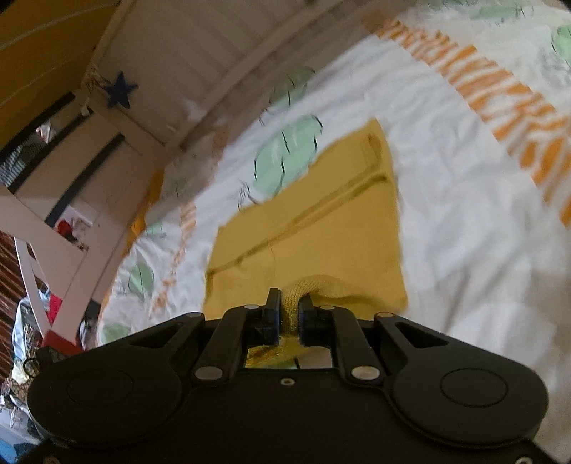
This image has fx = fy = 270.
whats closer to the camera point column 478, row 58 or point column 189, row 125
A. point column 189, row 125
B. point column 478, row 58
B
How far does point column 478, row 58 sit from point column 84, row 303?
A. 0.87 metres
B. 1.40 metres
B
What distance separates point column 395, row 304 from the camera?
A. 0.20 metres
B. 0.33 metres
A
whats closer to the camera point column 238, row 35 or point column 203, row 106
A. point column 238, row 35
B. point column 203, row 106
A
